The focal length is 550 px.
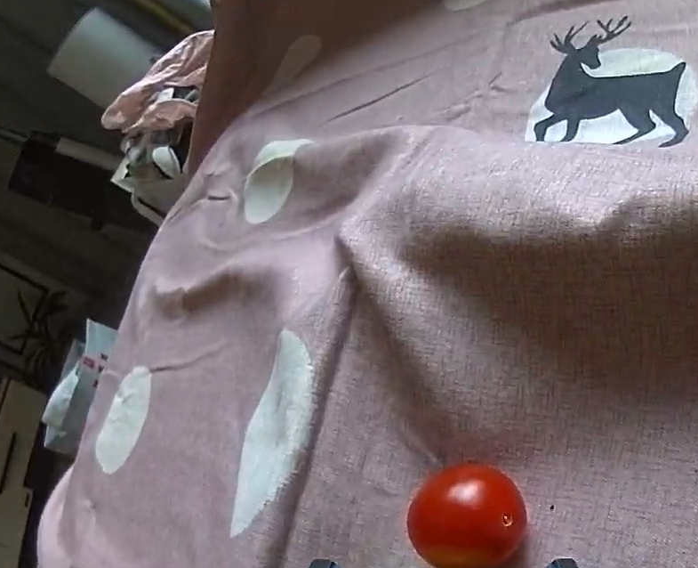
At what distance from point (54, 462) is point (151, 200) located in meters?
1.582

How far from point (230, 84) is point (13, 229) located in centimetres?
181.1

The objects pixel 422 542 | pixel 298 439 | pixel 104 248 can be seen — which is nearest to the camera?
pixel 422 542

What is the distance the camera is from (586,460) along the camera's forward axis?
0.373 feet

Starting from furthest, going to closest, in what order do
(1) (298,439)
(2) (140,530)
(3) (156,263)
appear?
(3) (156,263) > (2) (140,530) > (1) (298,439)

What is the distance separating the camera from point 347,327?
0.540 ft

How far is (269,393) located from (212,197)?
240 millimetres

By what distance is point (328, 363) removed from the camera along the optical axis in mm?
159

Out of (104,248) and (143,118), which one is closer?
(143,118)

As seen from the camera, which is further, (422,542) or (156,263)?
(156,263)

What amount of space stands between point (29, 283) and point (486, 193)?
7.737ft

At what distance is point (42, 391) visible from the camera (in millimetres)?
1863

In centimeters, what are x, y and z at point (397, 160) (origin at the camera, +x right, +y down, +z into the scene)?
(1.6, -4.5, 19.6)

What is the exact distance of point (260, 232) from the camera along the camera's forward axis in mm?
305

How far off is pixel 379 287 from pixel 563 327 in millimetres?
54

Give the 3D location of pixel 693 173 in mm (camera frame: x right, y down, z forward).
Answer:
(74, -29, 104)

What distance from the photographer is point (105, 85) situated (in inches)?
36.76

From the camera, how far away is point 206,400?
25.5cm

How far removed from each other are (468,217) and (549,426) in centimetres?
5.8

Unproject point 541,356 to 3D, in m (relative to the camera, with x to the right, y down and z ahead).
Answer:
(0.047, 0.017, 0.128)

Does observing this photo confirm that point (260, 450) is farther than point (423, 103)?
No

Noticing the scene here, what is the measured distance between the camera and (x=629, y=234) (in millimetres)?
108

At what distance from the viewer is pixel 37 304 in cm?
204.7
